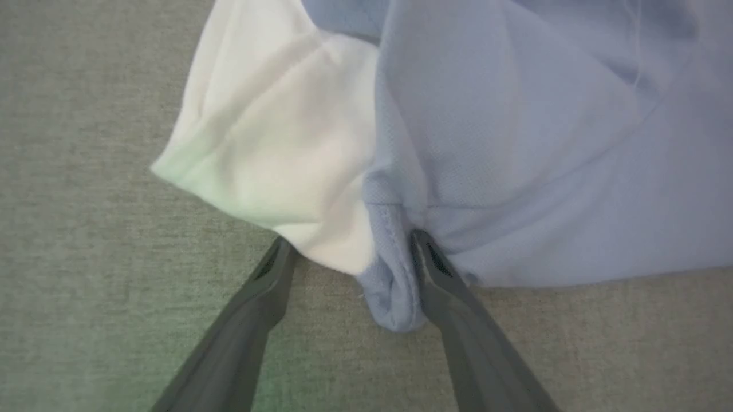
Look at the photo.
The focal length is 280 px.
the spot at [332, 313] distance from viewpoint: 0.093 m
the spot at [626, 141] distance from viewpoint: 0.116 m
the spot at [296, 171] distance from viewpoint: 0.094 m
